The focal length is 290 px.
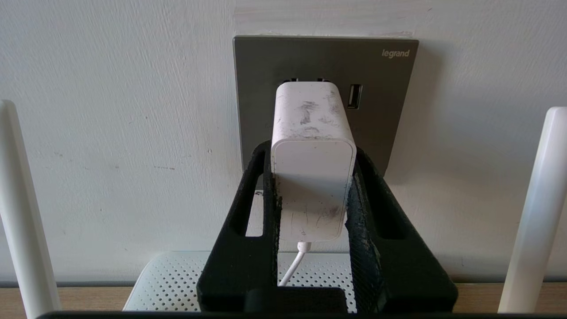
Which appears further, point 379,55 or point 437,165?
point 437,165

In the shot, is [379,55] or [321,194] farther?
[379,55]

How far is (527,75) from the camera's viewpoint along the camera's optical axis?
0.525 feet

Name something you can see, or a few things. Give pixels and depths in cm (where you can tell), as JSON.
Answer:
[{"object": "router", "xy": [177, 283], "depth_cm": 20.4}, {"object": "antenna", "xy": [531, 213], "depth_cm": 13.2}, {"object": "socket", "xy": [389, 101], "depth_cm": 15.4}, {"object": "adapter", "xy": [312, 155], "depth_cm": 10.1}, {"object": "thin white cord", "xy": [293, 265]}]

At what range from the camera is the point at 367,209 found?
87mm

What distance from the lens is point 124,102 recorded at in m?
0.16

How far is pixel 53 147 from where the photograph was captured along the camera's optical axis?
17.5 cm

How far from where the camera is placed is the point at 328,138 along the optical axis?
0.10 metres

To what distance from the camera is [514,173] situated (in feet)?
0.62

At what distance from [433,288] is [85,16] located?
182mm

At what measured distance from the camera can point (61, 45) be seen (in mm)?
149

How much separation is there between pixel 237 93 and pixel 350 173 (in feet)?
0.26

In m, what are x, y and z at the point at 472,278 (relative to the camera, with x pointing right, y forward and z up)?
(0.160, 0.239, -0.096)

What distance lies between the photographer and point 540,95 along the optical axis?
0.17m

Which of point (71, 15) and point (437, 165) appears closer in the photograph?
point (71, 15)

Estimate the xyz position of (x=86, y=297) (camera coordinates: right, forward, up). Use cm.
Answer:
(-15.3, 22.6, -10.6)

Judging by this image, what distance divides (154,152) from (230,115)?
0.06m
